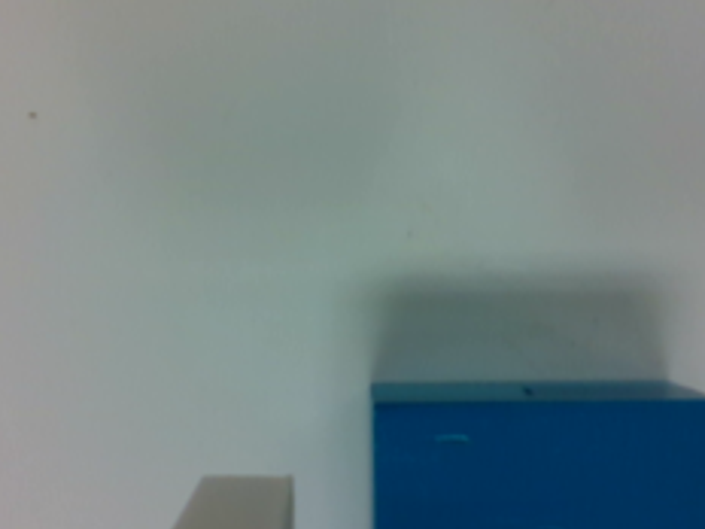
viewer distance to the spot at pixel (278, 62): 9.9 inches.
the spot at pixel (232, 53) z distance from camera: 9.9 inches.
the spot at pixel (326, 25) distance to camera: 9.9 inches.
the spot at pixel (311, 430) depth estimate: 10.0 inches.
